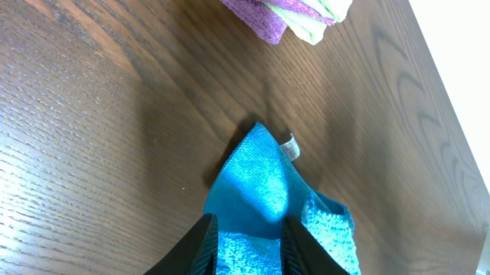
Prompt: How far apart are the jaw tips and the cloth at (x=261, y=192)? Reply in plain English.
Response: About 11.9 cm.

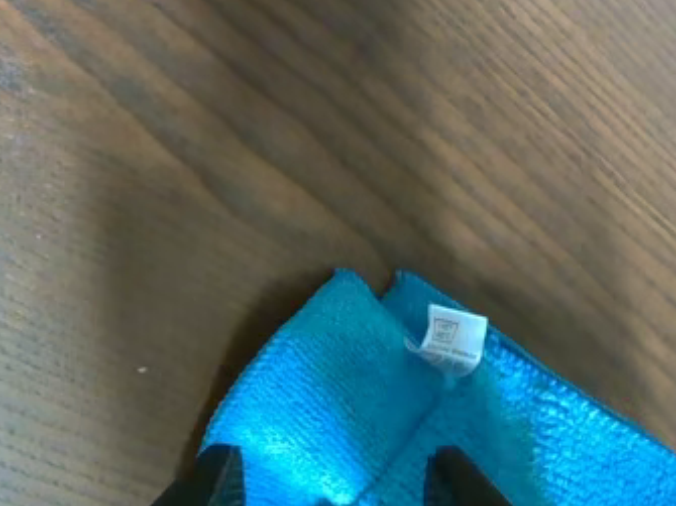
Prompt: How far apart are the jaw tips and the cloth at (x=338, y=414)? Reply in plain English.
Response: About 10.1 cm.

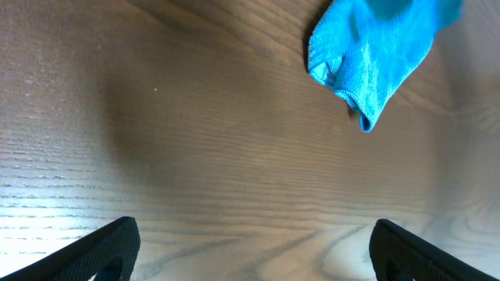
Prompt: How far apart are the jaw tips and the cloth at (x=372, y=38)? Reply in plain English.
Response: About 30.8 cm.

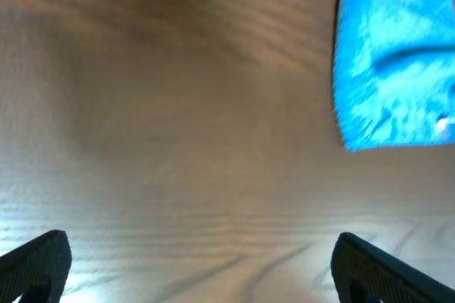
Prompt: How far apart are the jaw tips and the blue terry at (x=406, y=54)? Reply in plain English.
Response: About 35.5 cm.

